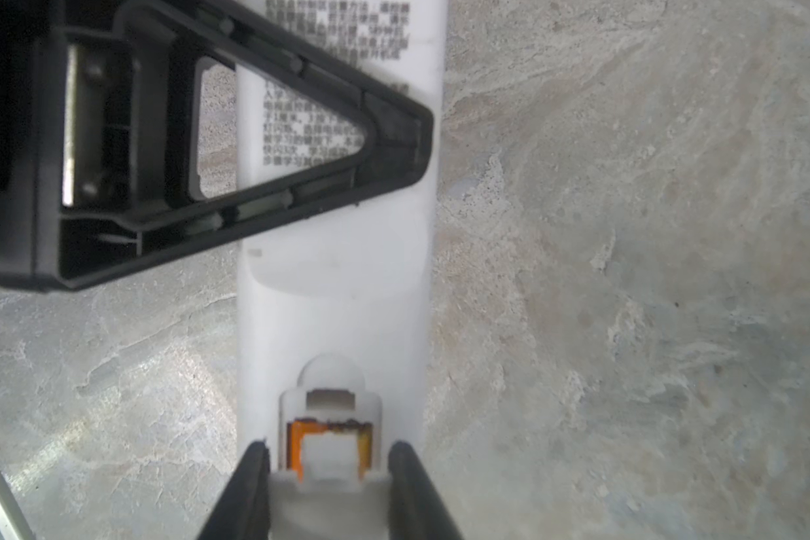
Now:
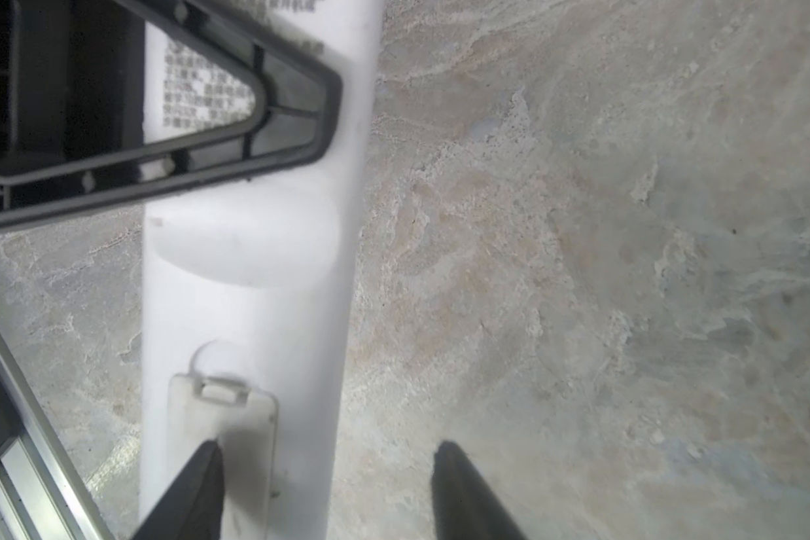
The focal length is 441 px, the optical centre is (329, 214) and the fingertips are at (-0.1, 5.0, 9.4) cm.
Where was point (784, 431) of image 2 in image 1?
[708, 488]
